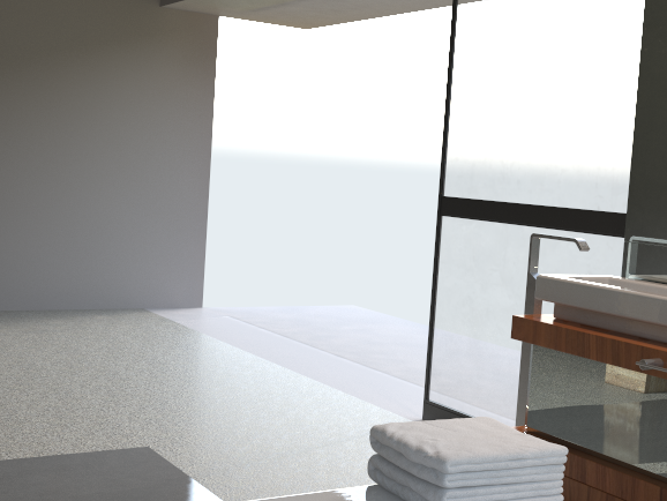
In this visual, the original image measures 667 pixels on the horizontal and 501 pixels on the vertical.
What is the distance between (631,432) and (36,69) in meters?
5.58

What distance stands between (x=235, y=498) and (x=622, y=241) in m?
3.32

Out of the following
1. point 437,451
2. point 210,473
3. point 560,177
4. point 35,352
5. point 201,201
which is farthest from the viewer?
point 201,201

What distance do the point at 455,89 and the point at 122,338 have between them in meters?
3.03

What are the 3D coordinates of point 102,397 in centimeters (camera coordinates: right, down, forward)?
(-111, 71, 500)

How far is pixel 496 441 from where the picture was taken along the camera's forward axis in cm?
212

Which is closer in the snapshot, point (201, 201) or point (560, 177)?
point (560, 177)

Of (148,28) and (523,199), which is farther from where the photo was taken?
(148,28)

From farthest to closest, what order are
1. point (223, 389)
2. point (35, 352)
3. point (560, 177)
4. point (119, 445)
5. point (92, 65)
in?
point (92, 65) → point (560, 177) → point (35, 352) → point (223, 389) → point (119, 445)

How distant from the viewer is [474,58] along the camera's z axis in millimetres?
7435

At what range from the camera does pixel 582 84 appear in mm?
6533

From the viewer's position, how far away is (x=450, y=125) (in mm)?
7616

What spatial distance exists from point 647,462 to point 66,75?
5647 millimetres

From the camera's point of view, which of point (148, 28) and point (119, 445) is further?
point (148, 28)

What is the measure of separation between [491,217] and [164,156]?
403 centimetres

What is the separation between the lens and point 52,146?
297 inches

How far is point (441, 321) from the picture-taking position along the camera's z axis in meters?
7.48

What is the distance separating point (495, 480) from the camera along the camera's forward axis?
2020mm

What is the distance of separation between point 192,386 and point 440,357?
630 centimetres

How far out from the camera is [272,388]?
17.8 ft

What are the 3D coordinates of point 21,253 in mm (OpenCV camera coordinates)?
(-2250, 20, 7502)

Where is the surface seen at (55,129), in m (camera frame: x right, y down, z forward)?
(-2.01, -0.88, 7.54)

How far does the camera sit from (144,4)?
7773 mm
